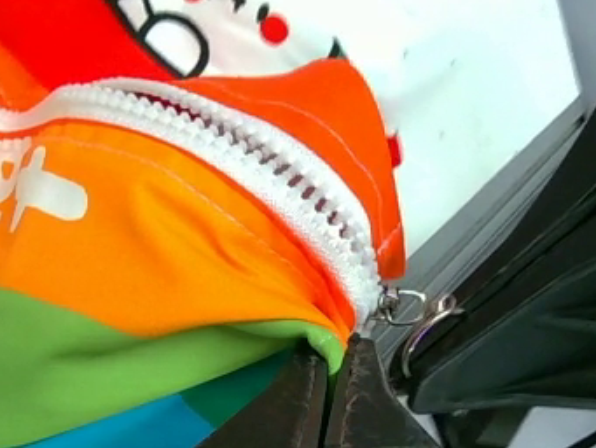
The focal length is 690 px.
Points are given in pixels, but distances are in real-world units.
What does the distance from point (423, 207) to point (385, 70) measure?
84 millimetres

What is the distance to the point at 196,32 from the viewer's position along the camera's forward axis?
24.6 cm

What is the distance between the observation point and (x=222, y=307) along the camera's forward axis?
0.127m

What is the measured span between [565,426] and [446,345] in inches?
17.55

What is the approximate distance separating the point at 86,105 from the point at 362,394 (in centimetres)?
8.9

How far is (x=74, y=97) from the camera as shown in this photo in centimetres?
15.7

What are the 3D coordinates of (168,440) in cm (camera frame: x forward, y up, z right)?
(14.5, -4.6, -2.7)

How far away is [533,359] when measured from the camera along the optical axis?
16.5 cm

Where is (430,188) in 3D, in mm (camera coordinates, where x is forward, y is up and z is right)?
(425, 22, 83)

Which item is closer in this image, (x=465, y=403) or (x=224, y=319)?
(x=224, y=319)

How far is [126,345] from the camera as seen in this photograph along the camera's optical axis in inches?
5.34

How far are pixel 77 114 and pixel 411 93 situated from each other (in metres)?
0.293

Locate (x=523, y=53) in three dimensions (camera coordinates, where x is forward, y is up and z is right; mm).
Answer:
(521, 130, 173)

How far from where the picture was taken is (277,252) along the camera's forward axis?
134 mm

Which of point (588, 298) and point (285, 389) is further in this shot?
point (588, 298)

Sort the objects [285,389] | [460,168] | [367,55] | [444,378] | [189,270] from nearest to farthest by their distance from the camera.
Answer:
[285,389], [189,270], [444,378], [367,55], [460,168]

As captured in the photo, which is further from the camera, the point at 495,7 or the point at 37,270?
the point at 495,7

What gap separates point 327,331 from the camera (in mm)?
128

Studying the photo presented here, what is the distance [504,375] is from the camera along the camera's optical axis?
163 mm

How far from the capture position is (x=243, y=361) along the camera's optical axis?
0.446ft

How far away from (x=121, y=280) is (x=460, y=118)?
357mm

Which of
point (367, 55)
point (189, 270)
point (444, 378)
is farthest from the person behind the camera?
point (367, 55)

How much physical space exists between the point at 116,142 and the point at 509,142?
0.405m
